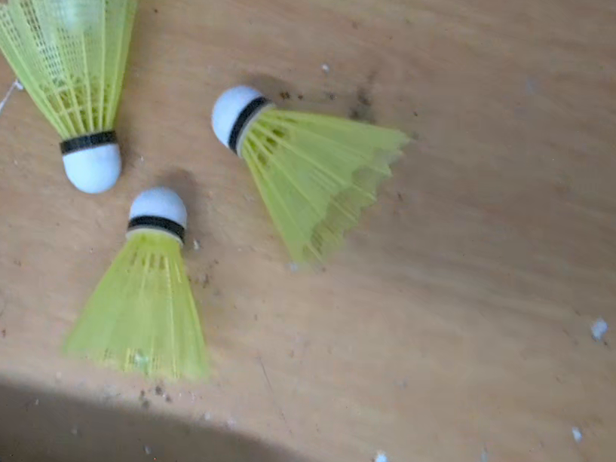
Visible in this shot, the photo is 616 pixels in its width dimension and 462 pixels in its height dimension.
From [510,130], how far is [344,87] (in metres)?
0.077

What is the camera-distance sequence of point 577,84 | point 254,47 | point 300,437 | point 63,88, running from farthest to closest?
point 577,84
point 254,47
point 300,437
point 63,88

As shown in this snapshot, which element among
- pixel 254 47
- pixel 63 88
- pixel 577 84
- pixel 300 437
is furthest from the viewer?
pixel 577 84

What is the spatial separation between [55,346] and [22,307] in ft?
0.080

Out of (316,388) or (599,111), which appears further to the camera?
(599,111)

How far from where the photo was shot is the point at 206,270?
236mm

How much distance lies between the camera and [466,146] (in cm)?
26.7

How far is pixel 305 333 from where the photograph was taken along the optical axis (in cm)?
24.1

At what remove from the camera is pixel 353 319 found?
246mm

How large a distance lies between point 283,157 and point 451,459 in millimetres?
147

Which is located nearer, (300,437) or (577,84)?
(300,437)

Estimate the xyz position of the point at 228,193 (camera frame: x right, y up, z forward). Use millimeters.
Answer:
(-39, 17, 243)

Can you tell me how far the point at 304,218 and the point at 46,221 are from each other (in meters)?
0.122

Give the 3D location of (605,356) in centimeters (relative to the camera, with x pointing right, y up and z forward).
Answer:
(12.5, -5.4, 26.5)

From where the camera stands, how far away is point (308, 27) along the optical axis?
26.1 centimetres

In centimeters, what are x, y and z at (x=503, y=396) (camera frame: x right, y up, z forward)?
(8.3, -7.1, 25.4)

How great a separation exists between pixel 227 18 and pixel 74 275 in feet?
0.454

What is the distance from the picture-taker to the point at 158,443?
22.1cm

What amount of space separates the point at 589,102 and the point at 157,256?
0.208m

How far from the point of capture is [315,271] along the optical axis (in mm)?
246

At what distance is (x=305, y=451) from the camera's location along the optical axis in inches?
9.20

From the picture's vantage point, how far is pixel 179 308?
8.43 inches

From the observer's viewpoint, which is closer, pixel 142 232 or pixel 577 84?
pixel 142 232
